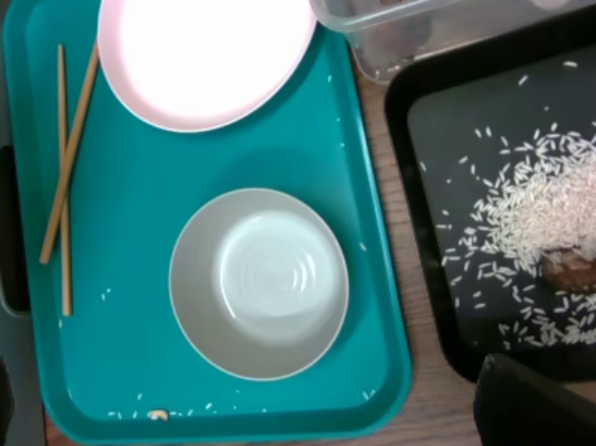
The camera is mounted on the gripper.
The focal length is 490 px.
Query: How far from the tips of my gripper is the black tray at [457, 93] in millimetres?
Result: 272 millimeters
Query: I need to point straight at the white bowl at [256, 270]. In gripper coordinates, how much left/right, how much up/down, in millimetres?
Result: 10 millimeters right; 118 millimeters down
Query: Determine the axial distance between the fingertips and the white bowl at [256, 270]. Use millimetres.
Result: 224 millimeters
